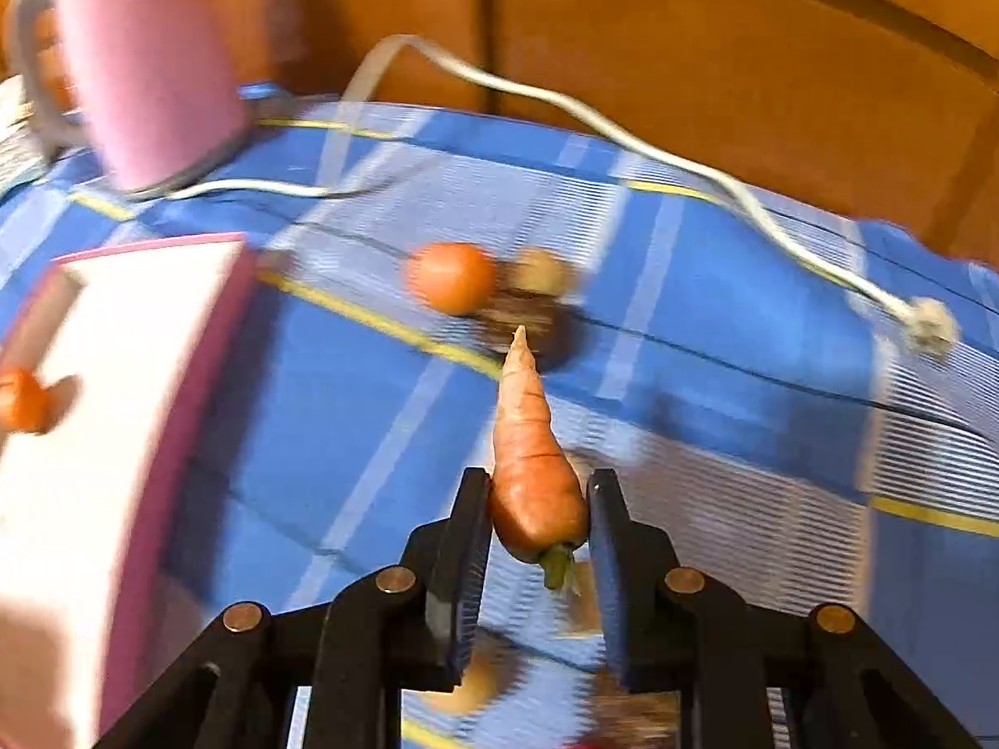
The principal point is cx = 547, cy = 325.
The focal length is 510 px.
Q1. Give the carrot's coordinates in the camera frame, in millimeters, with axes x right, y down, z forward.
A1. (0, 35, 112)

